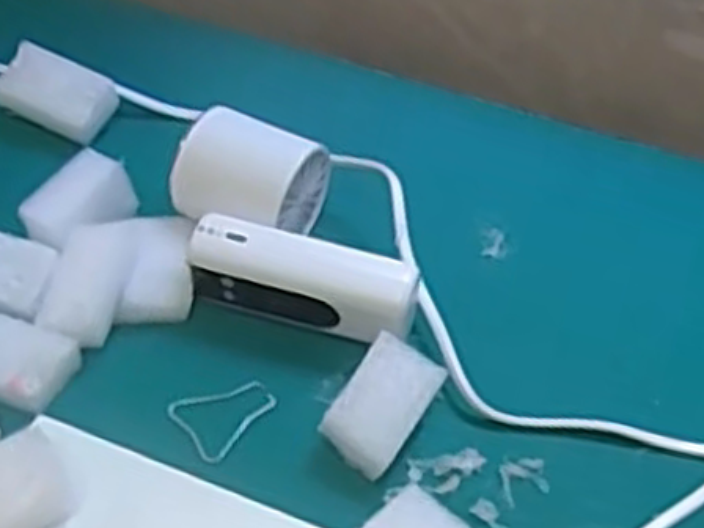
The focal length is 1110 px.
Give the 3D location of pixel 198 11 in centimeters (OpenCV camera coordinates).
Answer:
(-10.8, -17.8, 79.9)

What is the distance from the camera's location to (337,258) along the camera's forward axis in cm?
47.3

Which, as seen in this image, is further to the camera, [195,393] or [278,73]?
[278,73]

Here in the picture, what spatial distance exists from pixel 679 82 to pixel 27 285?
42.7cm

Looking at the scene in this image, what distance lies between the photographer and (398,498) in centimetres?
39.9

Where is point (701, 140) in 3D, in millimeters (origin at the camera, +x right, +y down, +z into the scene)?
(229, -81, 710)

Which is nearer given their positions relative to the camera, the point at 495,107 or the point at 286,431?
the point at 286,431

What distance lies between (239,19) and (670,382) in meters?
0.441

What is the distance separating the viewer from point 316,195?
52.4 centimetres

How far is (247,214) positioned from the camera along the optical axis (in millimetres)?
484

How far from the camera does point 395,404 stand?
0.435 m

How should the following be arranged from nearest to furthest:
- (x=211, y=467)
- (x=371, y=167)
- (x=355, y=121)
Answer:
1. (x=211, y=467)
2. (x=371, y=167)
3. (x=355, y=121)

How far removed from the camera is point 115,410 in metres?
0.455

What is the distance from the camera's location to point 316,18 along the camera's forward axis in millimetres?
770

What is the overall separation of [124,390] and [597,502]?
0.197 metres

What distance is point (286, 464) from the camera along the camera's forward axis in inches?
17.35

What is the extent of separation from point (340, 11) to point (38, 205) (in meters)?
0.331

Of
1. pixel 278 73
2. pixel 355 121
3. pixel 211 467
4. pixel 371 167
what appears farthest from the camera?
pixel 278 73

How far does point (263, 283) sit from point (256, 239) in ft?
0.062

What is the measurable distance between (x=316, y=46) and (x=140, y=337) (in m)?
0.357

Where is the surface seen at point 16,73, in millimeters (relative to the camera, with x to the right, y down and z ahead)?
(-163, -93, 560)

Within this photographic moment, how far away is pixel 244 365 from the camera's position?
475 millimetres

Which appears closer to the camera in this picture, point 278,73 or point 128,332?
point 128,332
